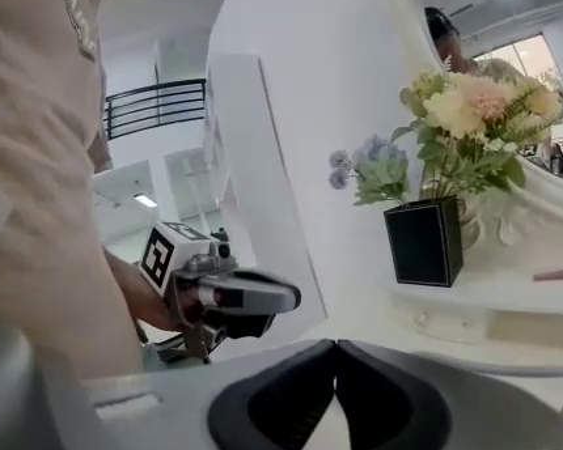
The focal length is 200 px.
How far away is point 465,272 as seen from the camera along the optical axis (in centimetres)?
21.2

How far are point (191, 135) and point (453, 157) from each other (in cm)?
354.7

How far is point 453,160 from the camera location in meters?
0.181

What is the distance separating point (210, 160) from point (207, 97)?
50.4 cm

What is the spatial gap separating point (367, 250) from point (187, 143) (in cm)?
328.5

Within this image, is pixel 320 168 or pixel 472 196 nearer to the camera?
pixel 472 196

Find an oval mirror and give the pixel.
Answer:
(558, 67)

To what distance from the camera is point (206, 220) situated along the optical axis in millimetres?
3786

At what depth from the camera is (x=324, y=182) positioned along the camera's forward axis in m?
0.692

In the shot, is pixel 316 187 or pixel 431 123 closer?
pixel 431 123

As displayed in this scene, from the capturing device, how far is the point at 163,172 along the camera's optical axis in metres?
2.888

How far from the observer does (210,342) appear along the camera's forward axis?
203 millimetres

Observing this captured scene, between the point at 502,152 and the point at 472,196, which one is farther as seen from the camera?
the point at 472,196

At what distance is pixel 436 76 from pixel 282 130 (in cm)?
79.8

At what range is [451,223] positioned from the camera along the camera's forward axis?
0.206 metres

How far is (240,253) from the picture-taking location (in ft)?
5.347

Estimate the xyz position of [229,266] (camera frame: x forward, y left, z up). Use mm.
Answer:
(264, 69, -53)

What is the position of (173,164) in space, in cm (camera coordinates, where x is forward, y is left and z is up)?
(319.9, 179.8, 99.1)
